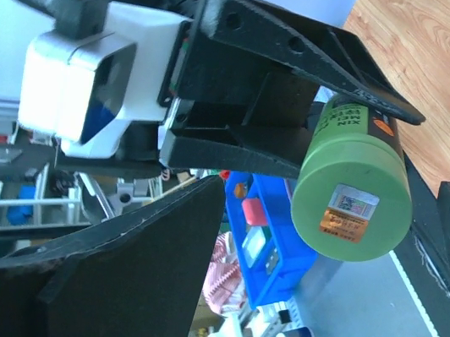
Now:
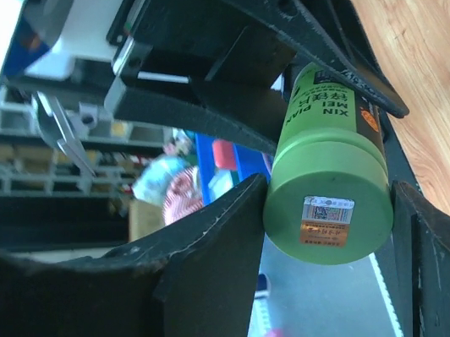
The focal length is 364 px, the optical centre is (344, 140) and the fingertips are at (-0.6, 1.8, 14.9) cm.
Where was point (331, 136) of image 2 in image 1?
[348, 139]
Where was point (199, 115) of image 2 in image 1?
[238, 154]
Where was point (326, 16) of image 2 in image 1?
[335, 50]
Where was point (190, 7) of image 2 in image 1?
[219, 62]
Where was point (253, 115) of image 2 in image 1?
[286, 149]
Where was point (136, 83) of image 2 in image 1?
[184, 133]
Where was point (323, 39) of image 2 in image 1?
[332, 66]
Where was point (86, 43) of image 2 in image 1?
[142, 108]
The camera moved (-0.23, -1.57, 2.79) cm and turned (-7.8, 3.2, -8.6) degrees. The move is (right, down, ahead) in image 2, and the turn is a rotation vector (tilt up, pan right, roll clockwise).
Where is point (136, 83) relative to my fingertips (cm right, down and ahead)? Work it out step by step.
Match in image 1: (184, 133)
Lens distortion: small
Without the rotation = (184, 133) rotated by (7.8, -3.2, 8.6) degrees = (163, 56)
Disparity in x = 163 − 136 = 27 px
Pixels from centre = 163 − 344 = -181 px
Depth = (focal length × move right − pixels from centre × move ahead) ÷ disparity = (364 × (-0.23) − (-181) × 2.79) ÷ 27 = (-83.72 − (-504.99)) ÷ 27 = 421.27 ÷ 27 = 15.6 cm
Right of the camera = (x − centre x) × depth ÷ focal length = (136 − 344) × 15.6 ÷ 364 = -8.9 cm
Down from the camera = (y − centre y) × depth ÷ focal length = (83 − 140) × 15.6 ÷ 364 = -2.4 cm
From the fingertips = (right, down, depth) − fingertips = (-8.9, -2.4, 15.6) − (-0.6, 1.8, 14.9) = (-8.3, -4.2, 0.7) cm
If I closed now, would that point be between the fingertips? no
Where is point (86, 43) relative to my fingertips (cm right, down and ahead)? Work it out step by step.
Match in image 1: (142, 108)
Lens distortion: small
Without the rotation = (142, 108) rotated by (7.8, -3.2, 8.6) degrees = (120, 22)
Disparity in x = 120 − 86 = 34 px
Pixels from centre = 120 − 344 = -224 px
Depth = (focal length × move right − pixels from centre × move ahead) ÷ disparity = (364 × (-0.23) − (-224) × 2.79) ÷ 34 = (-83.72 − (-624.96)) ÷ 34 = 541.24 ÷ 34 = 15.9 cm
Right of the camera = (x − centre x) × depth ÷ focal length = (86 − 344) × 15.9 ÷ 364 = -11.3 cm
Down from the camera = (y − centre y) × depth ÷ focal length = (43 − 140) × 15.9 ÷ 364 = -4.2 cm
From the fingertips = (right, down, depth) − fingertips = (-11.3, -4.2, 15.9) − (-0.6, 1.8, 14.9) = (-10.7, -6.0, 1.0) cm
If I closed now, would that point be between the fingertips? no
